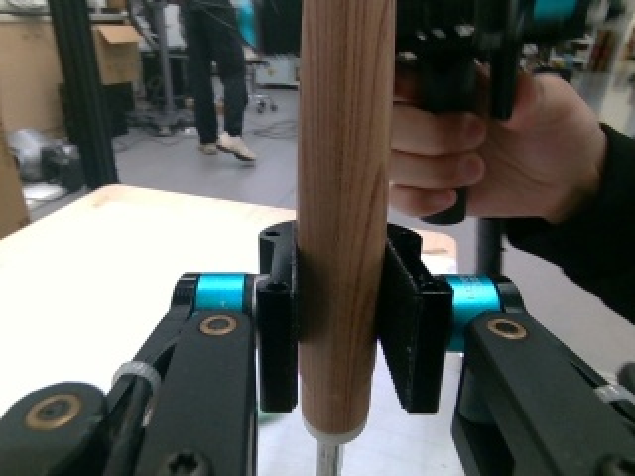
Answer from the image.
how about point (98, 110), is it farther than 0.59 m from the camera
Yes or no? yes
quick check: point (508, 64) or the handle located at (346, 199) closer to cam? The nearer to the camera, of point (508, 64) and the handle located at (346, 199), is the handle located at (346, 199).
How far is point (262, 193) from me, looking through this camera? Looking through the camera, point (262, 193) is about 2.34 m away.
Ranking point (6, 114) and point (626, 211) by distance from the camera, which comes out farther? Seen from the camera, of point (6, 114) and point (626, 211) the further one is point (6, 114).
